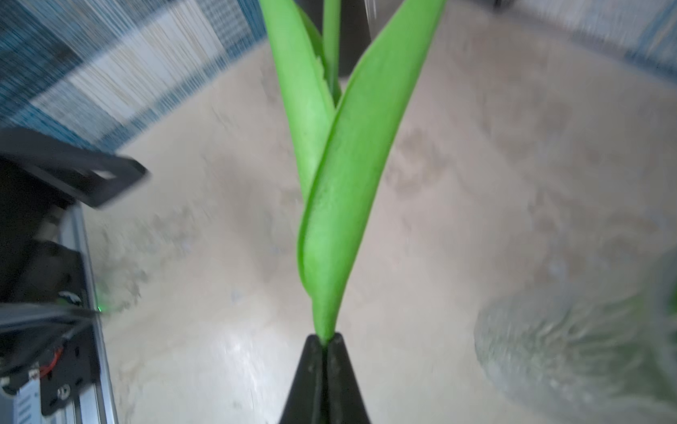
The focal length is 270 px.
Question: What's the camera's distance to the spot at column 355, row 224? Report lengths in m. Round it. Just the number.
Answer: 0.08

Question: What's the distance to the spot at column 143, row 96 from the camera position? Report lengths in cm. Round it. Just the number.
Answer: 52

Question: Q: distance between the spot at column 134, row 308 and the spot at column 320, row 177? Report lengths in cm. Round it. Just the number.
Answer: 40

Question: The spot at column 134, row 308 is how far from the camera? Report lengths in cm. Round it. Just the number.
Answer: 35

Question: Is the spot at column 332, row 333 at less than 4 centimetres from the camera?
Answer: no

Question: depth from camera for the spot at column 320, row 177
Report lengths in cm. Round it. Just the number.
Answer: 8

